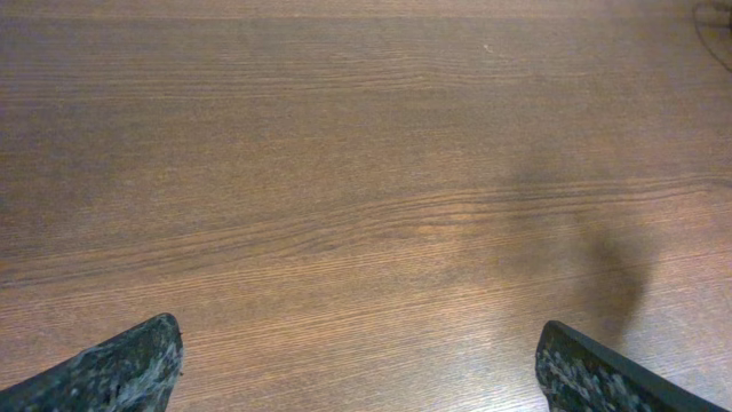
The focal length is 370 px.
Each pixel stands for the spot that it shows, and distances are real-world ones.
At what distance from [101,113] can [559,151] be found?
48.8 centimetres

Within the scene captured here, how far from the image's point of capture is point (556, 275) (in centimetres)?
37.9

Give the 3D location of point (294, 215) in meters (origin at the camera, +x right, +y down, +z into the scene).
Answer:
(-0.068, 0.008, 0.350)

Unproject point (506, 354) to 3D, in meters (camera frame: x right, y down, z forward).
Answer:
(0.129, 0.136, 0.342)

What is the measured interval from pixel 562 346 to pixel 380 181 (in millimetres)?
301

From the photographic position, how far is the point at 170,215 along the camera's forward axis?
0.33m

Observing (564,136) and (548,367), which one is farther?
(564,136)

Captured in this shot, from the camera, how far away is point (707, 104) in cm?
51.2

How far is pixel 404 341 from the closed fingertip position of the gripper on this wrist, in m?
0.25

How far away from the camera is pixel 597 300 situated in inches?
14.87

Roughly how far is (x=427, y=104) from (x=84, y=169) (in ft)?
1.13

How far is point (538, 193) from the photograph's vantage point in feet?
1.34

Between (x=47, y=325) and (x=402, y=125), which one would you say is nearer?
(x=47, y=325)

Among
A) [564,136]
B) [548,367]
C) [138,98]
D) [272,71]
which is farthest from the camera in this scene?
[564,136]

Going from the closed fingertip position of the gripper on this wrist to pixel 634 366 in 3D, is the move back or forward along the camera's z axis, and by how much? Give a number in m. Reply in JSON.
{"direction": "back", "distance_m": 0.026}

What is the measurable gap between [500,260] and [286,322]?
0.21 meters

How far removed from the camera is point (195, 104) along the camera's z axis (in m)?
0.37

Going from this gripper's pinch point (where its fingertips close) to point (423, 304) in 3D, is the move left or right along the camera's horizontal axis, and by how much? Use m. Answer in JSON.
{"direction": "right", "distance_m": 0.053}

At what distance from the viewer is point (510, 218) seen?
392 millimetres

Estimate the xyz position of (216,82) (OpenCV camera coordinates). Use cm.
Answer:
(-15.6, -12.8, 38.3)

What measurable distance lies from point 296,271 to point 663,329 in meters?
0.38

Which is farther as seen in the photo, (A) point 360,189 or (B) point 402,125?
(B) point 402,125

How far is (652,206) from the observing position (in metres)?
0.43

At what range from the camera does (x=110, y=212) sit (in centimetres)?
32.1

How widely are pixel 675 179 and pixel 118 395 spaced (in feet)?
1.91

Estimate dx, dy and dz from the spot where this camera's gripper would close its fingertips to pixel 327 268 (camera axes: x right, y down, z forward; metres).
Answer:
(-0.035, 0.022, 0.243)

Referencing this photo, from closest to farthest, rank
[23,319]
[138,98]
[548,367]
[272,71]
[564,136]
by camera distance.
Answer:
[548,367] < [23,319] < [138,98] < [272,71] < [564,136]
